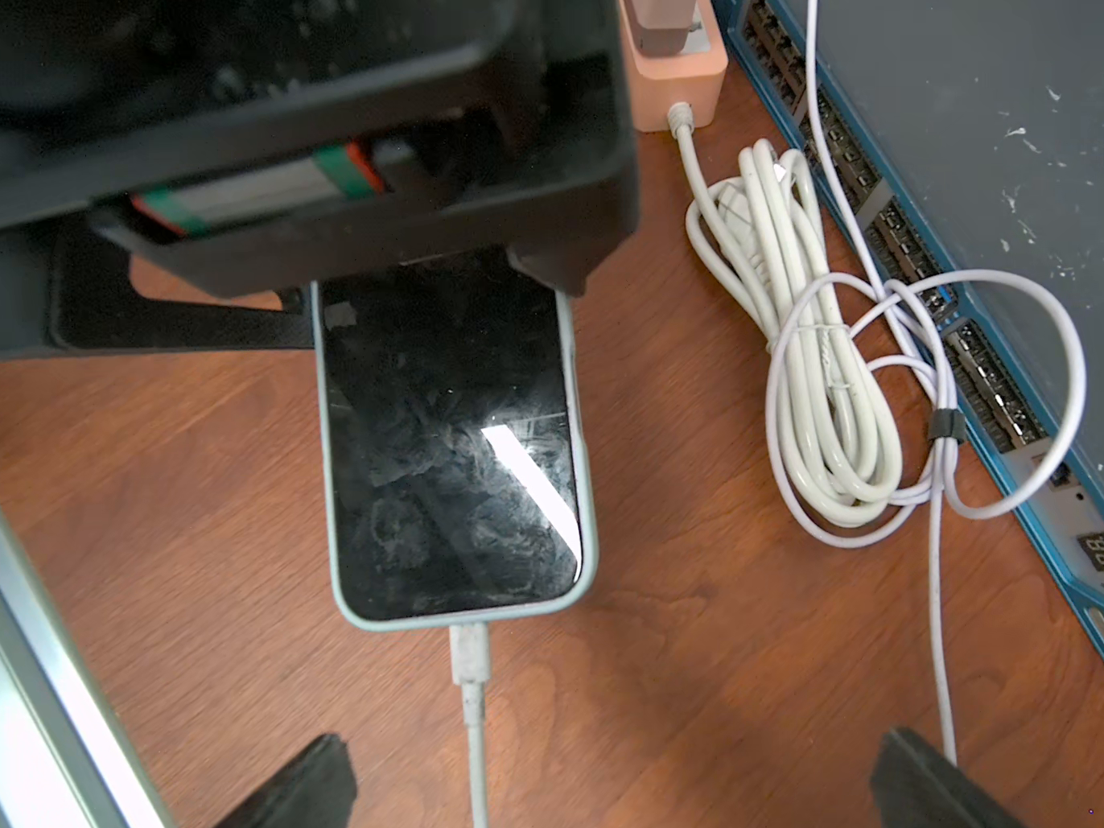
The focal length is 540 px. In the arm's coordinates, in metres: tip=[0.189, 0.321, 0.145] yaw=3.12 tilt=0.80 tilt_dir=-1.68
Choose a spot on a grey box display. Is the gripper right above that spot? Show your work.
Grey box display: pixel (1098, 553)
Going straight down, the gripper lands at: (598, 709)
Offset right in the image ~ 0.214 m
Offset up in the image ~ 0.060 m
Image right, in the arm's axes = (cos(yaw), sin(yaw)) = (cos(3.12), sin(3.12)) = (-1.000, 0.022)
Image up, in the arm's axes = (-sin(yaw), cos(yaw)) = (-0.022, -1.000)
Move = offset right * image right + offset up * image up = 0.214 * (-1.000, 0.022) + 0.060 * (-0.022, -1.000) = (-0.215, -0.055) m
New position = tip + move = (0.189, 0.321) + (-0.215, -0.055) = (-0.026, 0.266) m
Distance to move = sqrt((-0.215)**2 + (-0.055)**2) = 0.222 m
Lined up (within 0.02 m)? 0.222 >= 0.02, so no
